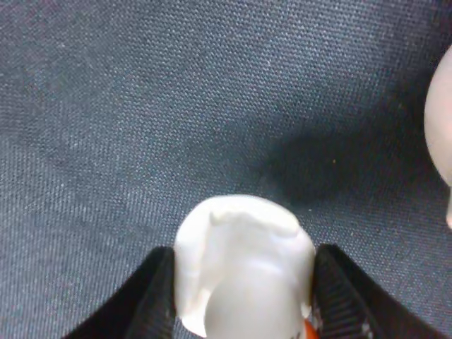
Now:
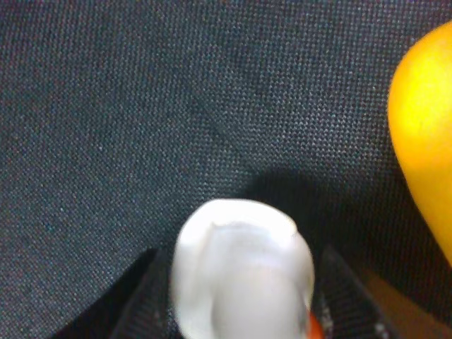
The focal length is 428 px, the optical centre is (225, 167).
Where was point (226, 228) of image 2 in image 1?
moved
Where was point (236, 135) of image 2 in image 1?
out of view
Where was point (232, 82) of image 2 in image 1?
out of view
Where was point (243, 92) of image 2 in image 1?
out of view
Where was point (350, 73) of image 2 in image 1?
out of view
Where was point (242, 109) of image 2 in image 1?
out of view
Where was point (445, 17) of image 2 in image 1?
out of view
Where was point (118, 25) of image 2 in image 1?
out of view
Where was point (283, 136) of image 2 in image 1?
out of view
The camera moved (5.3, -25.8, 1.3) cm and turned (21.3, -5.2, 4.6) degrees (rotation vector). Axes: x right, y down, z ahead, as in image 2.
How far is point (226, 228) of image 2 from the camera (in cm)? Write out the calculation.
Match in image 1: it moved, so can't triangulate
Estimated depth: about 11.9 cm
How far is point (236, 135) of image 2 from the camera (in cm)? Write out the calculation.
Match in image 1: out of view, so can't triangulate
Estimated depth: about 15.6 cm
